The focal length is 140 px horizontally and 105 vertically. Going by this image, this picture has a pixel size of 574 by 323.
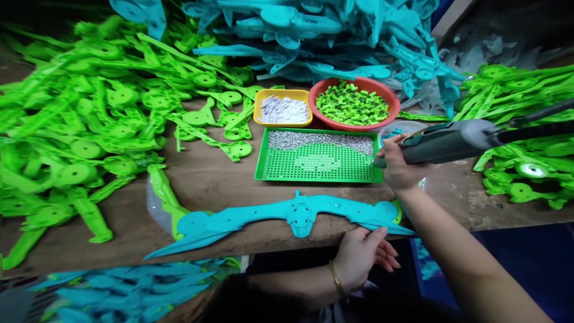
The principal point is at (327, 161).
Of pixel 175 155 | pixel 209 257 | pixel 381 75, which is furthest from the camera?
pixel 381 75

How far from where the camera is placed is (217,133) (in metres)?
0.327

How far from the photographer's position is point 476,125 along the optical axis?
110mm

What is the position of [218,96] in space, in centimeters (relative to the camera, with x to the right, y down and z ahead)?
(-25.3, -19.9, 33.5)

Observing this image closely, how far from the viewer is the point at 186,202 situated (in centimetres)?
27.9

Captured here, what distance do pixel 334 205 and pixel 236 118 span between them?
0.328m

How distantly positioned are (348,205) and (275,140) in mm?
231

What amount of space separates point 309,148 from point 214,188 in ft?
0.709

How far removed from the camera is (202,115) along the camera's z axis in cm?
32.1

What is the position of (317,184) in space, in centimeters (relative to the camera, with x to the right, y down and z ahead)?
(-2.2, 6.3, 30.6)

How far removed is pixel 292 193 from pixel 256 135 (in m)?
0.191

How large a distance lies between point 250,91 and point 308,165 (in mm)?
281

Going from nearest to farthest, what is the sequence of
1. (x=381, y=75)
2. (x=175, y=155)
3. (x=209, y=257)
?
(x=209, y=257) → (x=175, y=155) → (x=381, y=75)

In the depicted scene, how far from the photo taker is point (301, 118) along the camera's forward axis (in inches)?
13.05

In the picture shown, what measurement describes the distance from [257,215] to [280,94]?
338 millimetres

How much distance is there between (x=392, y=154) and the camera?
0.179 m

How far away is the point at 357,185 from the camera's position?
312 mm

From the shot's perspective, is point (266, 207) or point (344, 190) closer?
point (266, 207)

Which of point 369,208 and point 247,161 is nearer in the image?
point 369,208

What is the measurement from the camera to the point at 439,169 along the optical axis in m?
0.343

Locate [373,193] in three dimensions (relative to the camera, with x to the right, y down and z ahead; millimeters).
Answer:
(95, 91, 307)

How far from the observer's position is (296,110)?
0.336 m
